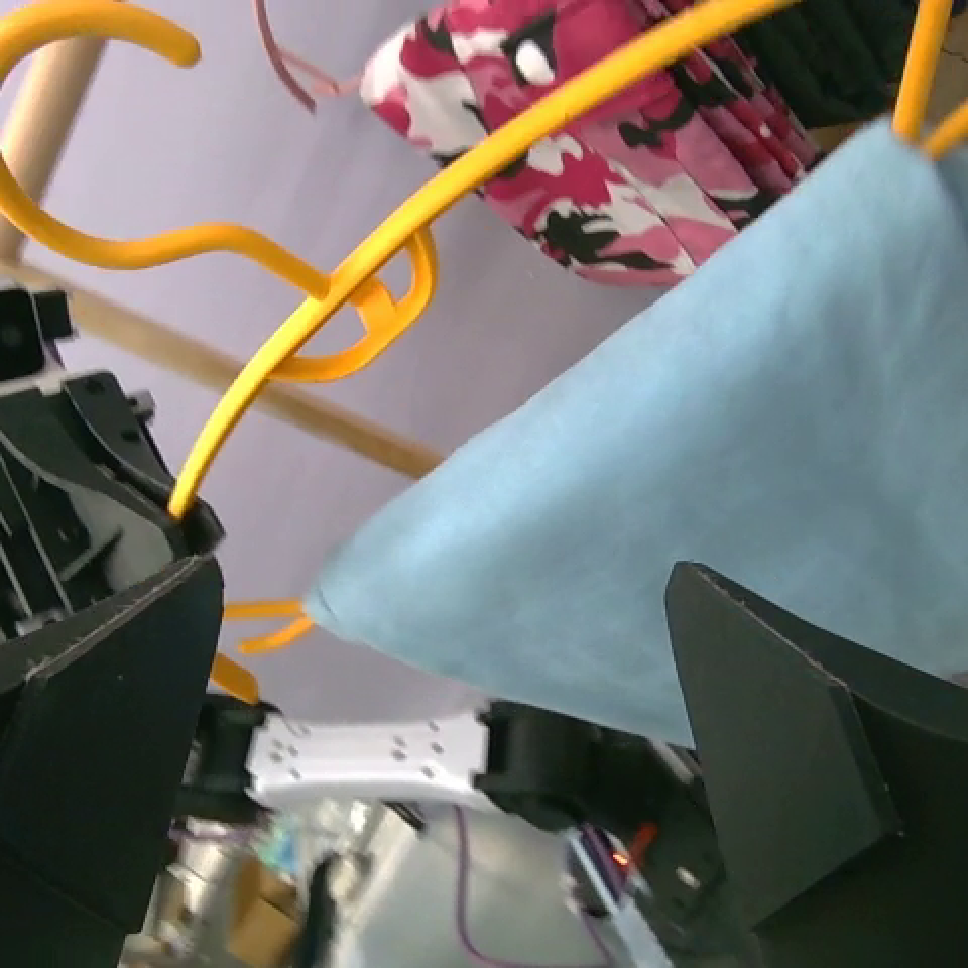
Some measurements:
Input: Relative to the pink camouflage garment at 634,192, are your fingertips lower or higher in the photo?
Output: Lower.
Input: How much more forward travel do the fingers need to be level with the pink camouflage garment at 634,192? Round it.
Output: 0.40 meters forward.
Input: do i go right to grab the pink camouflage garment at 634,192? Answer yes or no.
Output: yes
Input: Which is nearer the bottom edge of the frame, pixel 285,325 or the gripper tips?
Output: The gripper tips.
